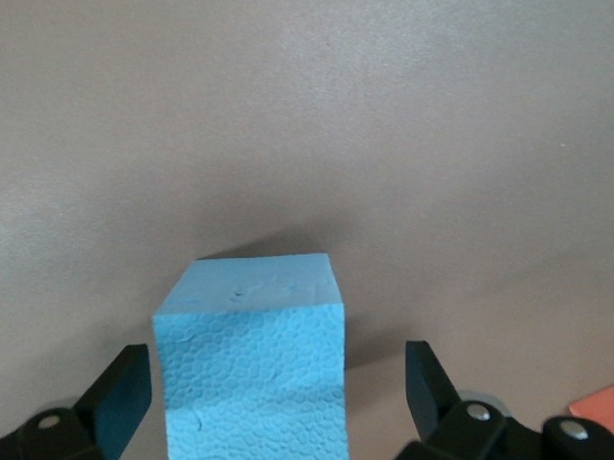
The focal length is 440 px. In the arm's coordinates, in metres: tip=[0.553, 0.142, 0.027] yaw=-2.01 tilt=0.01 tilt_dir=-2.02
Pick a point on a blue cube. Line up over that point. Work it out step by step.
Blue cube: at (251, 366)
Going straight down, the gripper lands at: (278, 350)
Offset right in the picture ≈ -0.008 m
Offset up in the picture ≈ 0.007 m, after correcting for the viewing angle (in raw pixels, the point is below the landing spot)
Picture right, in the arm's axes = (cos(yaw), sin(yaw)) = (cos(-2.01), sin(-2.01)) = (-0.425, -0.905)
Picture up, in the arm's axes = (-sin(yaw), cos(yaw)) = (0.905, -0.425)
Move = offset right × picture right + offset up × picture up = -0.008 × (-0.425, -0.905) + 0.007 × (0.905, -0.425) = (0.010, 0.004) m
Target = tip + move = (0.553, 0.142) + (0.010, 0.004) = (0.563, 0.146) m
Length of the move = √(0.010² + 0.004²) = 0.011 m
Lined up before moving (within 0.02 m)? 0.011 < 0.02, so yes
